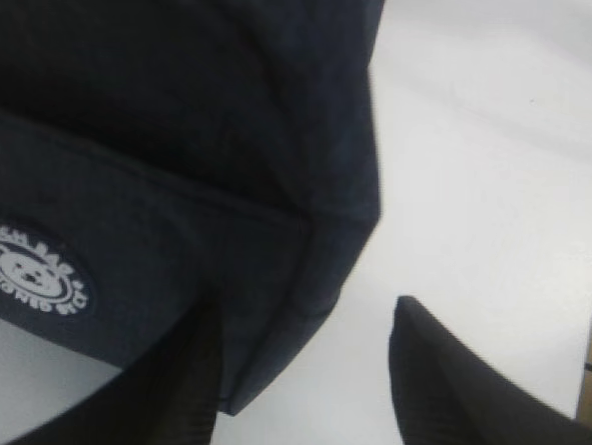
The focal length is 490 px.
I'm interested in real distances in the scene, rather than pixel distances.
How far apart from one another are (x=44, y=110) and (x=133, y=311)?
5.3cm

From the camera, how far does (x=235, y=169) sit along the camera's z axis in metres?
0.084

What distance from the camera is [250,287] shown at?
0.335 feet

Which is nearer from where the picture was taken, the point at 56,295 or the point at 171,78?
the point at 171,78

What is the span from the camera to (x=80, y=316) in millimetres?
127

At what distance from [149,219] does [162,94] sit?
27mm

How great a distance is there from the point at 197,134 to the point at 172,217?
0.77 inches

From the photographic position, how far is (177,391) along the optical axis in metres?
0.082

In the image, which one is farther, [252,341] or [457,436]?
[252,341]

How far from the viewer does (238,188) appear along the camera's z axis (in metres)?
0.087

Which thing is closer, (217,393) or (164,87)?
(164,87)

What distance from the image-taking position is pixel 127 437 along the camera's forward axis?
0.217 feet

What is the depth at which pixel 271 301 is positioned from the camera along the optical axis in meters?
0.104

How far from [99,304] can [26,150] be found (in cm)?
4.4

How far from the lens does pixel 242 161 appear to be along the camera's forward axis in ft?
0.271

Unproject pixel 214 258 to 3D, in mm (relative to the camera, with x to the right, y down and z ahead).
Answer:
(-16, 7, 99)

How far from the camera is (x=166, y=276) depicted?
0.107m

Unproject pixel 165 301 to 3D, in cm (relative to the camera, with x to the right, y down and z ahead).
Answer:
(-3.0, 1.8, 11.3)

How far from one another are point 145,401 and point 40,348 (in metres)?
0.103

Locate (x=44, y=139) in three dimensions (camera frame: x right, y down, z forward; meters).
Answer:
(-0.045, -0.015, 0.088)

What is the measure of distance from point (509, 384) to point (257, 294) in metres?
0.049
